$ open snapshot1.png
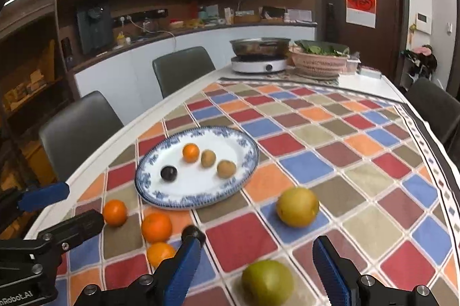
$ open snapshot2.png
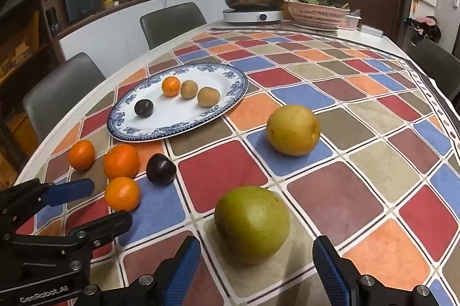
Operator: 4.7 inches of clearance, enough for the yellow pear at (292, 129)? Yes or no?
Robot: yes
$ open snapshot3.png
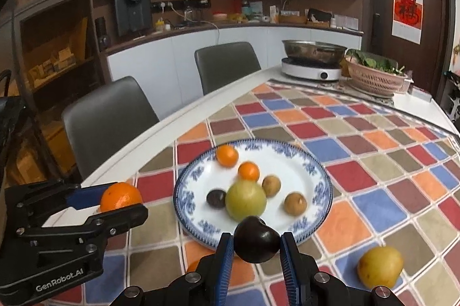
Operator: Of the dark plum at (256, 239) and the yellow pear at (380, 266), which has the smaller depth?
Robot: the dark plum
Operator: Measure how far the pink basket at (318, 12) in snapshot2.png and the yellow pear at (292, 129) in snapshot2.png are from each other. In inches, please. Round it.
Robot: 25 inches
